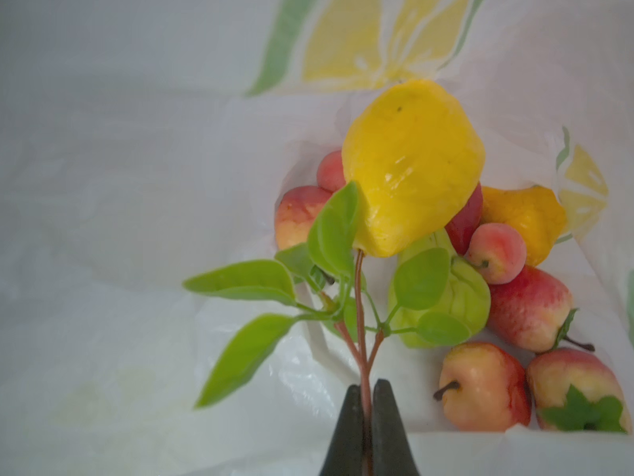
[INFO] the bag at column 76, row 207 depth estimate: 8.4 inches.
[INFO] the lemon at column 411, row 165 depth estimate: 3.9 inches.
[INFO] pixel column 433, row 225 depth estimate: 4.2 inches.
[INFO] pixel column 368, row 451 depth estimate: 2.7 inches.
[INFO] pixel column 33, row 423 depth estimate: 6.2 inches.
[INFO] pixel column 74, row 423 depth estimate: 6.3 inches.
